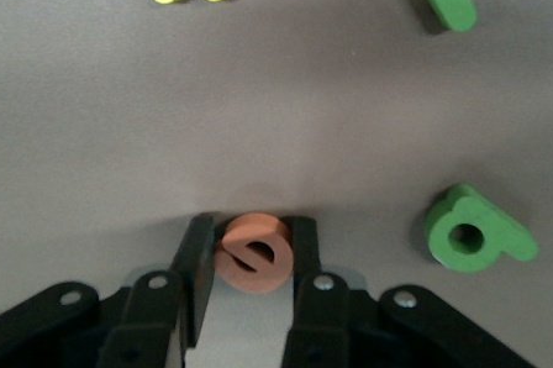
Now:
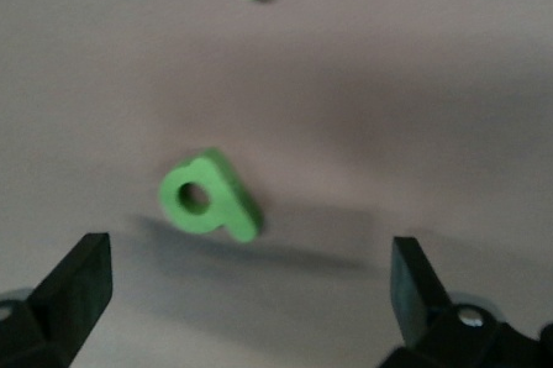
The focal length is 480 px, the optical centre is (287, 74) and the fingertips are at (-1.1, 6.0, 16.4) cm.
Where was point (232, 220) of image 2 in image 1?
[510, 243]
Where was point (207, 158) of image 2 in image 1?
[467, 195]
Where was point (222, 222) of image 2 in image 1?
[501, 249]
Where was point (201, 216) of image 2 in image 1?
[480, 252]
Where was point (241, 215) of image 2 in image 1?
[518, 235]
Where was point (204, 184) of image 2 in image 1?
[473, 221]
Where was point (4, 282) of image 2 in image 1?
out of view
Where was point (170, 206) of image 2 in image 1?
[447, 254]
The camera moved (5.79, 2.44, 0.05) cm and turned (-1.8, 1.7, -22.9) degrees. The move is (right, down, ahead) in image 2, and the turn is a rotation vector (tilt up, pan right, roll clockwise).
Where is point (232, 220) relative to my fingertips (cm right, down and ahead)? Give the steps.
In image 1: (510, 243)
Lens distortion: small
Without the rotation = (510, 243) rotated by (1.8, -1.7, 22.9) degrees = (413, 293)
Parallax in x = 413 - 232 = 181 px
Pixels from centre = 413 - 287 = 126 px
Depth = (focal length * move right - pixels from centre * move ahead) / parallax = (480 * 5.79 - 126 * 0.05) / 181 = (2779.2 - 6.3) / 181 = 2772.9 / 181 = 15.3 cm
Right of the camera = (x - centre x) * depth / focal length = (232 - 287) * 15.3 / 480 = -1.8 cm
Down from the camera = (y - centre y) * depth / focal length = (220 - 74) * 15.3 / 480 = 4.7 cm
From the fingertips = (right, down, depth) - fingertips = (-1.8, 4.7, 15.3) - (-1.1, 6.0, 16.4) = (-0.7, -1.3, -1.1) cm
Between the fingers? maybe
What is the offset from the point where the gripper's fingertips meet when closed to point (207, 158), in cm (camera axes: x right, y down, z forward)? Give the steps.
In image 1: (467, 195)
Lens distortion: small
Without the rotation = (467, 195) rotated by (1.8, -1.7, 22.9) degrees = (393, 235)
Parallax in x = 393 - 207 = 186 px
Pixels from centre = 393 - 287 = 106 px
Depth = (focal length * move right - pixels from centre * move ahead) / parallax = (480 * 5.79 - 106 * 0.05) / 186 = (2779.2 - 5.3) / 186 = 2773.9 / 186 = 14.9 cm
Right of the camera = (x - centre x) * depth / focal length = (207 - 287) * 14.9 / 480 = -2.5 cm
Down from the camera = (y - centre y) * depth / focal length = (158 - 74) * 14.9 / 480 = 2.6 cm
From the fingertips = (right, down, depth) - fingertips = (-2.5, 2.6, 14.9) - (-1.1, 6.0, 16.4) = (-1.4, -3.4, -1.5) cm
Between the fingers? no
